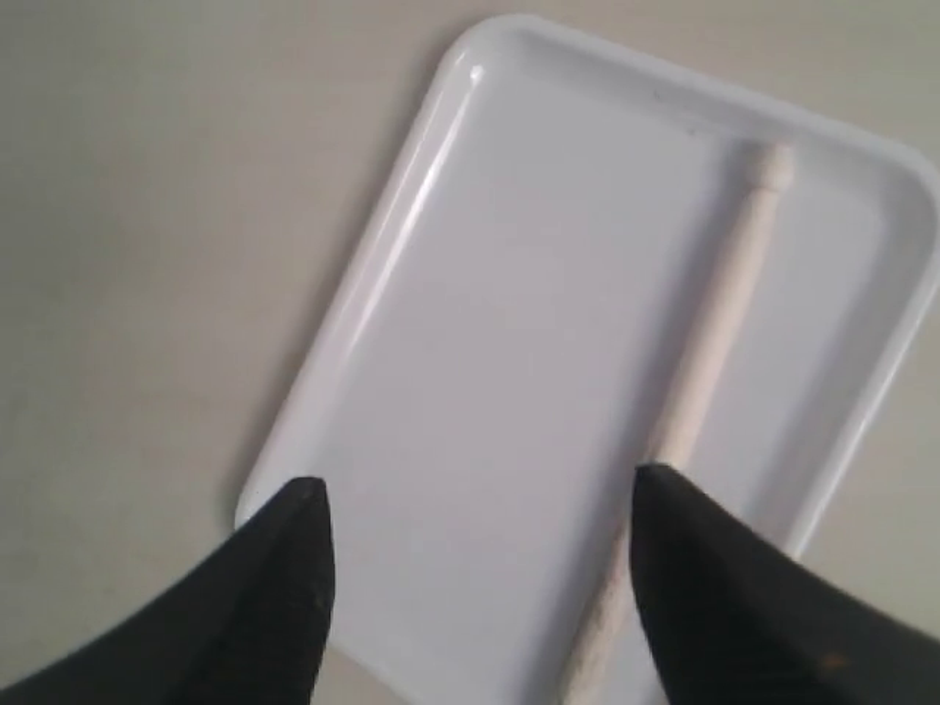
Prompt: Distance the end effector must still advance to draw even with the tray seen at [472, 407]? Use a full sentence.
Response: Ignoring sideways offset, the tray seen at [472, 407] is ahead of the fingertips along the gripper's pointing direction by 16.0 cm.

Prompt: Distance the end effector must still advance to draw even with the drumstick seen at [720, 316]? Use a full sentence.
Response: Ignoring sideways offset, the drumstick seen at [720, 316] is ahead of the fingertips along the gripper's pointing direction by 14.5 cm.

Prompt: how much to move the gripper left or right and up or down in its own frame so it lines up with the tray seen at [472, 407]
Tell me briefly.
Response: Move the gripper 0.2 cm right and 5.9 cm down.

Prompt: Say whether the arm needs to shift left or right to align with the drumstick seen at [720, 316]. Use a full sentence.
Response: In the photo, the drumstick seen at [720, 316] is found to the right of the gripper.

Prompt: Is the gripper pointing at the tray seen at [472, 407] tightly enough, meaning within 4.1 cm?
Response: No

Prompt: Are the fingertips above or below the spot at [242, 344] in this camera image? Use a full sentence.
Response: In the camera image, the fingertips are below the spot at [242, 344].

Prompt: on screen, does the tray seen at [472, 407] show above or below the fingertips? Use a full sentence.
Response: The tray seen at [472, 407] appears above the fingertips in the image.

